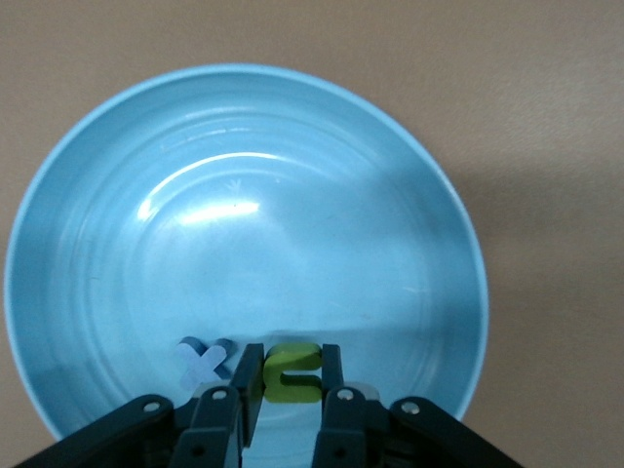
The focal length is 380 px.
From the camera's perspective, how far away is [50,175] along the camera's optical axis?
0.497ft

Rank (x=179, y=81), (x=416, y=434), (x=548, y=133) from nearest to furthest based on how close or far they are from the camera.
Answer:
(x=416, y=434)
(x=179, y=81)
(x=548, y=133)

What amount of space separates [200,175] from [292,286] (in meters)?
0.07

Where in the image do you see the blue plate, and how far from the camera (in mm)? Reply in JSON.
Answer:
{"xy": [244, 195], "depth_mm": 170}

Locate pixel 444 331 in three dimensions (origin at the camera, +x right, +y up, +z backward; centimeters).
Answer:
(5.5, -4.0, -16.1)

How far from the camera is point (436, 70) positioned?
0.16m

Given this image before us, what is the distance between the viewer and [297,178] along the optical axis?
16.7 cm

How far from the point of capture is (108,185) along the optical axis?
0.17m

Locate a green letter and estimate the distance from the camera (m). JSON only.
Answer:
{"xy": [292, 392], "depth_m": 0.149}

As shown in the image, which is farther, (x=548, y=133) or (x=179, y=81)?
(x=548, y=133)

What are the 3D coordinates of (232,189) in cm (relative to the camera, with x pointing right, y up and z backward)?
(-3.7, 2.2, -17.0)

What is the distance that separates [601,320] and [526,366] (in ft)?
0.13

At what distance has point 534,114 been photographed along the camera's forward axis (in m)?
0.16

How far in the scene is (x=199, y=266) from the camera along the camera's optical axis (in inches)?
6.90

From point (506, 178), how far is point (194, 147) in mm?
138

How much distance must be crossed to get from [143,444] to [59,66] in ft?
0.55

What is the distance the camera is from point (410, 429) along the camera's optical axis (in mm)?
102

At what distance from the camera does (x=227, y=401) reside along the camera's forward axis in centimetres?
11.5

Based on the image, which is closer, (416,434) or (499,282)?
(416,434)
